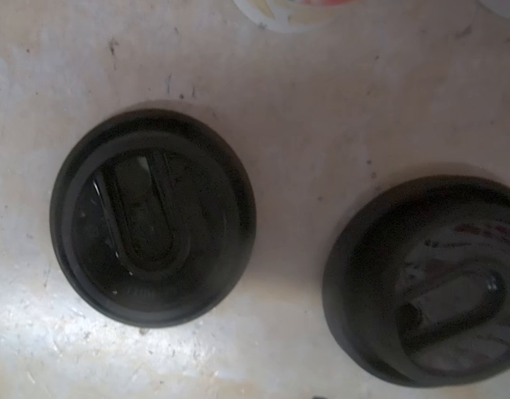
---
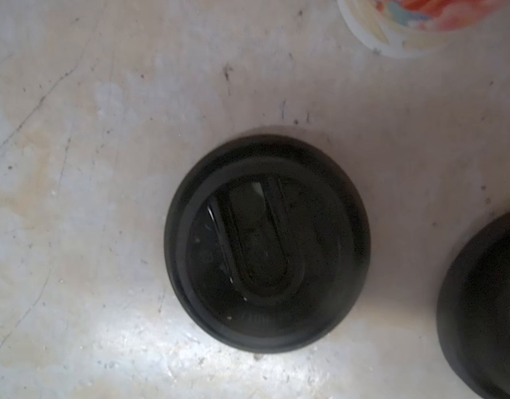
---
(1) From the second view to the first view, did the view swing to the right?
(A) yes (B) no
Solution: (A) yes
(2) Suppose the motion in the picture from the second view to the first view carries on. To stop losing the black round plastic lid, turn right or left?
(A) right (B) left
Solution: (B) left
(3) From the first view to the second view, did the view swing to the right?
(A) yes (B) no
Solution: (B) no
